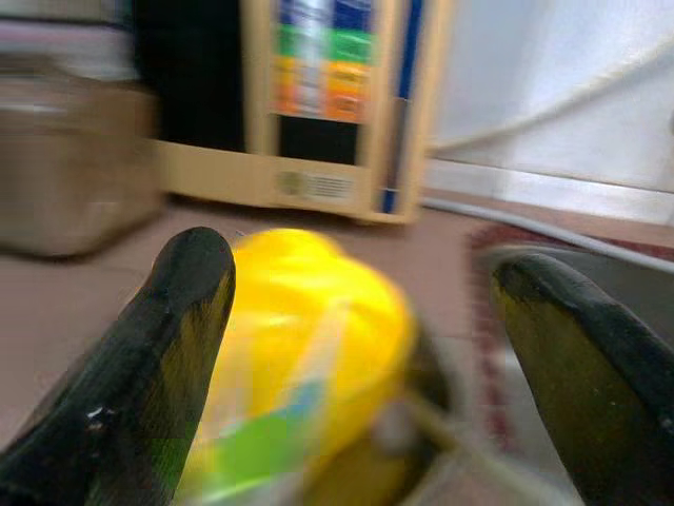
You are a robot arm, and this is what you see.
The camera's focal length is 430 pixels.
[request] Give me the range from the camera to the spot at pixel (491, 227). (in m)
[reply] 0.414 m.
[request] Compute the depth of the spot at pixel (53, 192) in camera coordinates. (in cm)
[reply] 25.6 cm.
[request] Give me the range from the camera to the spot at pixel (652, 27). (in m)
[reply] 0.391 m.
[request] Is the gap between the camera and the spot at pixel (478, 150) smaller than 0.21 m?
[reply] No.
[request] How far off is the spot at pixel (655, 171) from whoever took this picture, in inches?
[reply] 17.5 in.
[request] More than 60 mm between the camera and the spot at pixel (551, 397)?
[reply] Yes.
